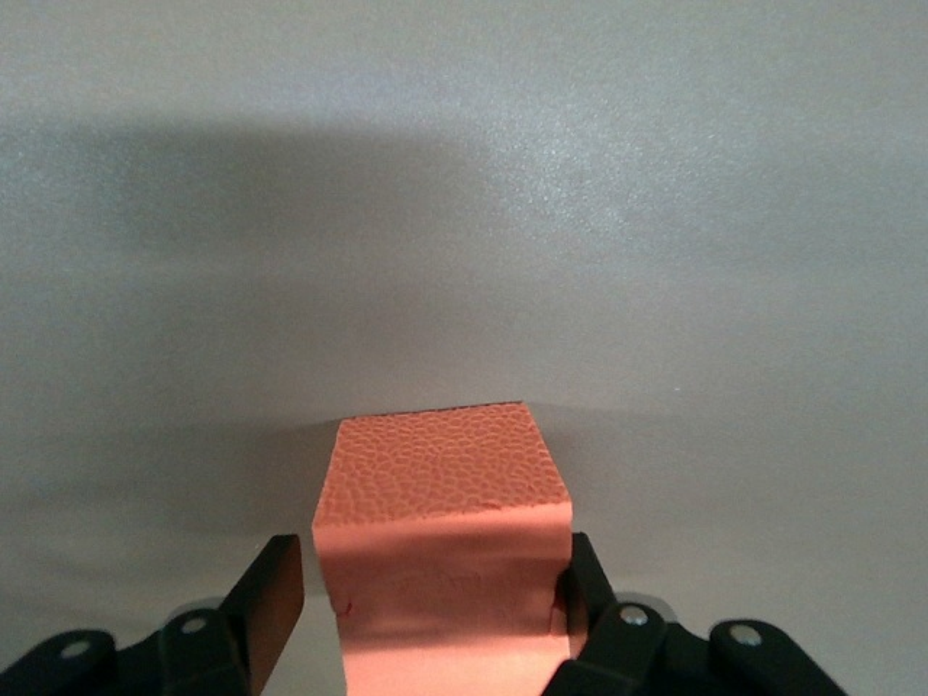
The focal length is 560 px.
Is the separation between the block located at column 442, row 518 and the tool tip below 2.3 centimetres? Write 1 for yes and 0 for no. 0
